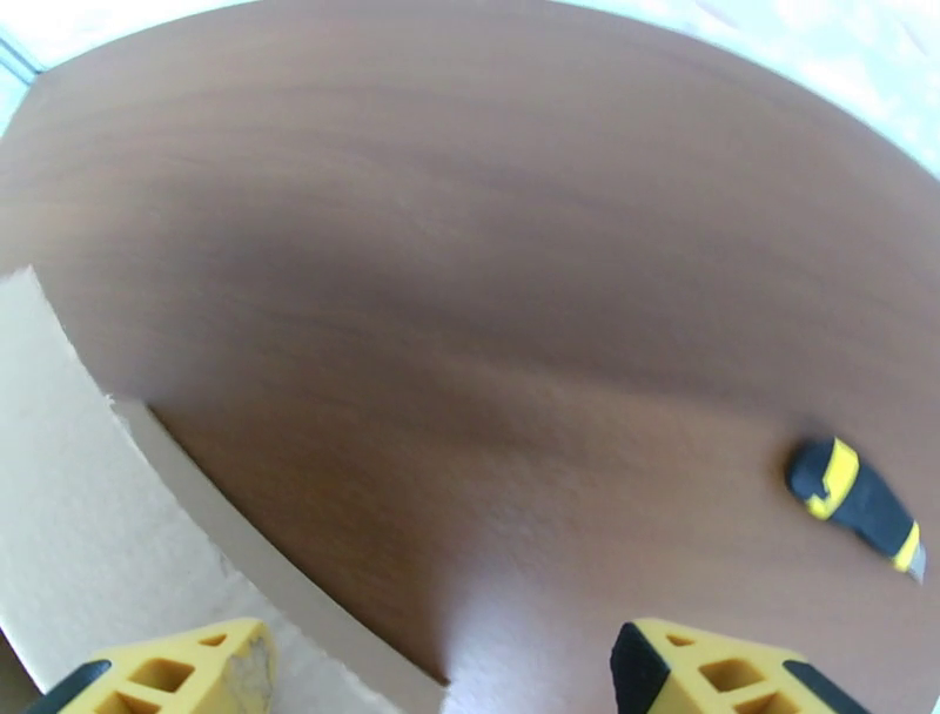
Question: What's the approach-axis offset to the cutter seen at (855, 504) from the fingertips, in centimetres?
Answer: The forward offset of the cutter seen at (855, 504) from the gripper's fingertips along the tool axis is 8.3 centimetres.

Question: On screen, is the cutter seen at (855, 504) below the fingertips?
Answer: No.

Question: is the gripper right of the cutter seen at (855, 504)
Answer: No.

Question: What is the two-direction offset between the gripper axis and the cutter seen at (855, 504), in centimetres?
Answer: To line the gripper up with the cutter seen at (855, 504) in its own frame, it should move 21.6 centimetres to the right and 5.5 centimetres down.

